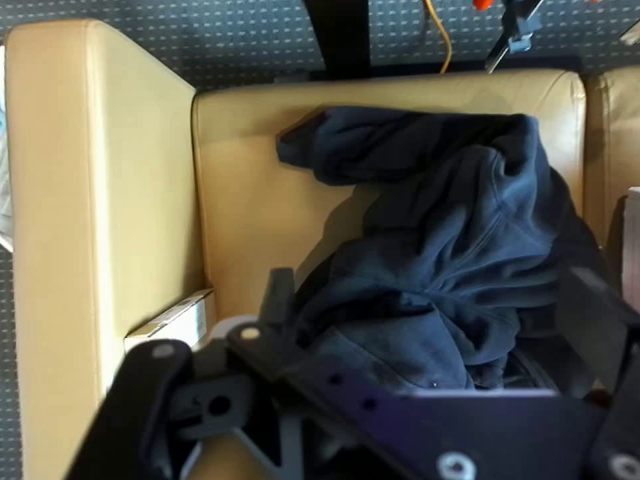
[request] I'd like the distance from the camera to the cloth near (455, 227).
1: 90.7cm
2: 53.5cm
[reply] 2
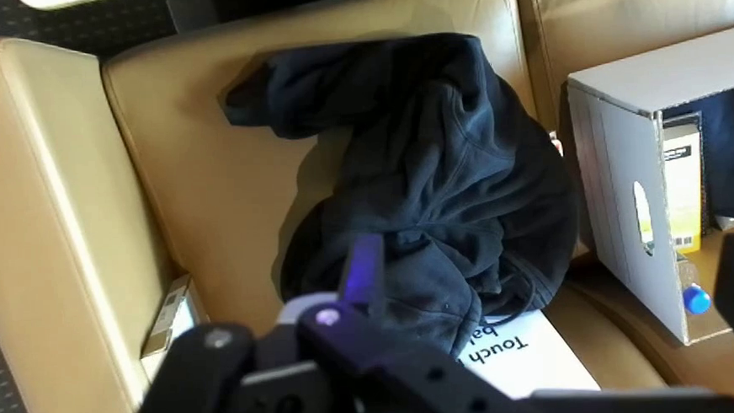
[request] I'd like the distance from the camera to the yellow package near (683, 187).
1: 17.1cm
2: 7.8cm
3: 37.5cm
4: 82.5cm
[reply] 4
